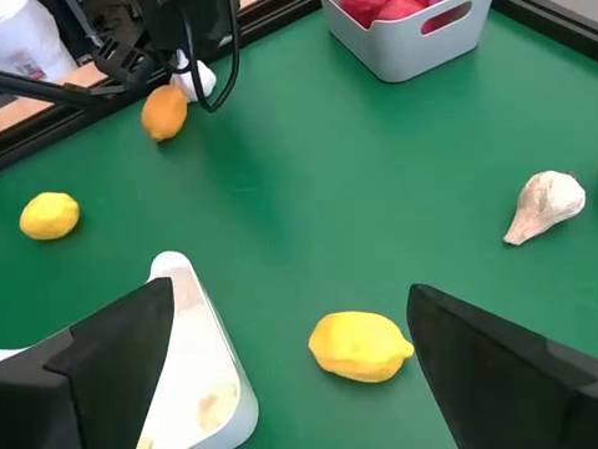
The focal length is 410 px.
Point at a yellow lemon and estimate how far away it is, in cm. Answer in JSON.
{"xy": [358, 346], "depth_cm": 27.1}
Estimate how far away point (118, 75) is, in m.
0.406
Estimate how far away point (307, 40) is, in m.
0.565
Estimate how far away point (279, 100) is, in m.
0.506
